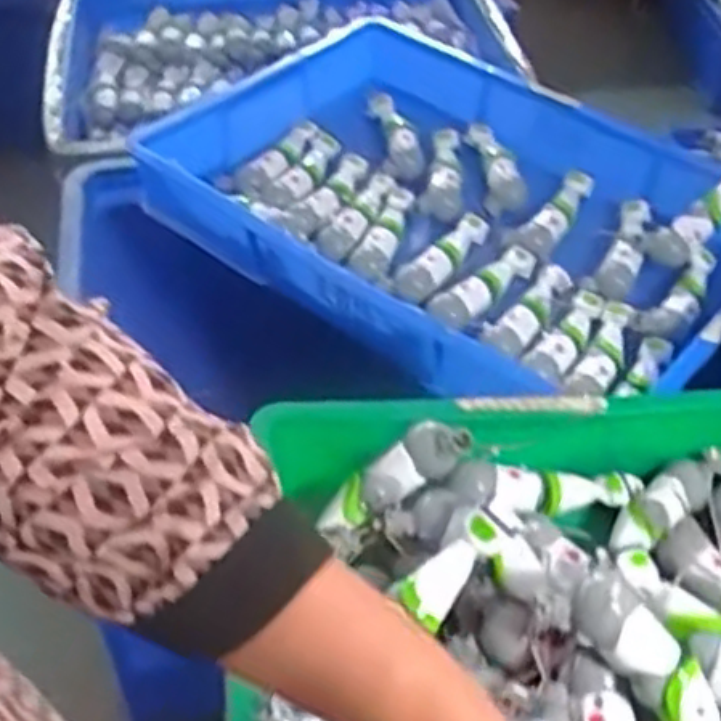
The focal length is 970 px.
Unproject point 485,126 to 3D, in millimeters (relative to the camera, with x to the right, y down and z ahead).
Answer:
(141, -264, 1084)

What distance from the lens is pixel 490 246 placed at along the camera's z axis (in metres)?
0.91

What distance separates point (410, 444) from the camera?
0.63m

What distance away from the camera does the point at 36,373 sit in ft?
1.12

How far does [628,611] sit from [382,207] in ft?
1.80

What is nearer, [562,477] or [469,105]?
[562,477]

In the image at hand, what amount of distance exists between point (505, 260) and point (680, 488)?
319 mm

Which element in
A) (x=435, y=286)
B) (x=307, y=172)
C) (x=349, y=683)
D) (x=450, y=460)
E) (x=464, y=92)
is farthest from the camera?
(x=464, y=92)

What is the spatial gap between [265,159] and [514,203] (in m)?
0.26

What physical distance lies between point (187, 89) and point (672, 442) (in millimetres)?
916

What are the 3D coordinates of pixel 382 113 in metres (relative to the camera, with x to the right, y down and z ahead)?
(0.026, -0.279, 1.095)

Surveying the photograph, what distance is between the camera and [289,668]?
1.138 feet

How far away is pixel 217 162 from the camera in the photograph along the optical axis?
3.283 ft

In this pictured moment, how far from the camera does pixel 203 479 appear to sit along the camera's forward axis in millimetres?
343

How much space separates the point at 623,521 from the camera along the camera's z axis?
650 mm

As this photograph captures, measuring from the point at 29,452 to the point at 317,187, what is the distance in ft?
2.22

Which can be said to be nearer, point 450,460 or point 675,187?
point 450,460

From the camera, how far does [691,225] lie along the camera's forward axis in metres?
0.89

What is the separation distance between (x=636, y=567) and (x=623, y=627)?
0.199 feet

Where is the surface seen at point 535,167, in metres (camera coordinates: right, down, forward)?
(0.195, -0.214, 1.069)

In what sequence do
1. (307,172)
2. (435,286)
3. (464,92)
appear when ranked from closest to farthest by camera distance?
(435,286) → (307,172) → (464,92)

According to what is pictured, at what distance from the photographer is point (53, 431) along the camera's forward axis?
0.34m

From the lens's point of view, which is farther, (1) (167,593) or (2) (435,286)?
(2) (435,286)
